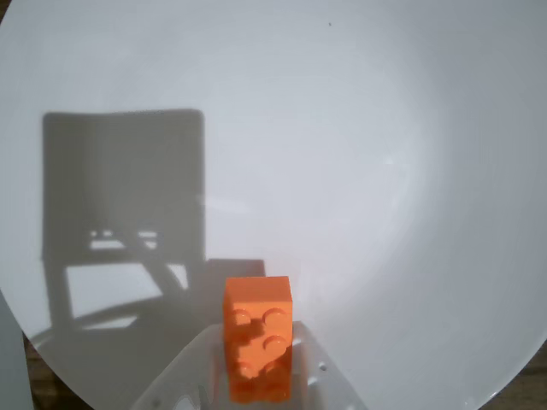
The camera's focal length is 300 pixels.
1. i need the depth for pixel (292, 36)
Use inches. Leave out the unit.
4.5
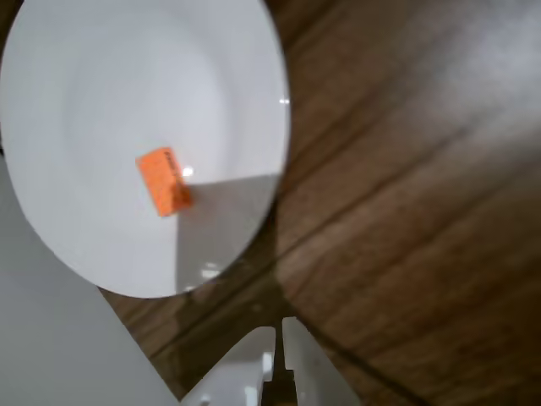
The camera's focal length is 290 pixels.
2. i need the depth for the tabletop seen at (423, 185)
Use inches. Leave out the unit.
5.2
